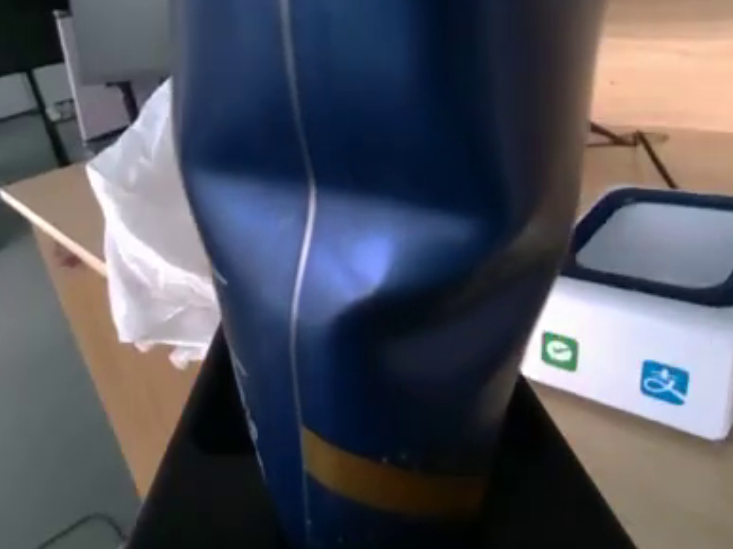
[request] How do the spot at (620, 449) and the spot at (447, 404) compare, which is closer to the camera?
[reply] the spot at (447, 404)
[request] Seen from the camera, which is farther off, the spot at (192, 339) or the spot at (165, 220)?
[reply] the spot at (165, 220)
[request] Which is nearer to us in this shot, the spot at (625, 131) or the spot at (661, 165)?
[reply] the spot at (661, 165)
